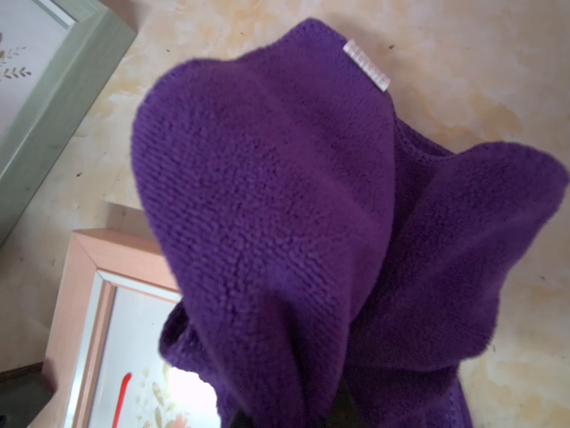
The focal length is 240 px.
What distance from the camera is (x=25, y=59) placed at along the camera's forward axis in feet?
0.548

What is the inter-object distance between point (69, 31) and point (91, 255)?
0.409ft

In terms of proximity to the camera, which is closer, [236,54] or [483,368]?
[483,368]

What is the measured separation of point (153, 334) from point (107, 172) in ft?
0.325

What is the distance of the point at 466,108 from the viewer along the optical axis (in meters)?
0.123

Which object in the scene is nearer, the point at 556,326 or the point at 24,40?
the point at 556,326

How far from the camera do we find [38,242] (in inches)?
6.48

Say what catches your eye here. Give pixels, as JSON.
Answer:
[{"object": "purple cloth", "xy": [281, 185]}]

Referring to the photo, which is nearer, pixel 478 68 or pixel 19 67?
pixel 478 68

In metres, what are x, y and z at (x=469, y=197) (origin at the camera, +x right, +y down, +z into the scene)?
(0.066, -0.006, 0.084)

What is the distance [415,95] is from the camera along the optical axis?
12.7 cm

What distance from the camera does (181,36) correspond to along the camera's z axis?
153 millimetres

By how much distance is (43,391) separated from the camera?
13.4cm

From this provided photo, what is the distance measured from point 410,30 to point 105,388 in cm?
25.9

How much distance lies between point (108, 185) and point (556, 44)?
10.38 inches

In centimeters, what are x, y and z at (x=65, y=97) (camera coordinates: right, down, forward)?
(-13.2, -6.5, 14.7)

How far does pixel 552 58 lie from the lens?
0.117m

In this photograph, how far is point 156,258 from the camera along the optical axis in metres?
0.135
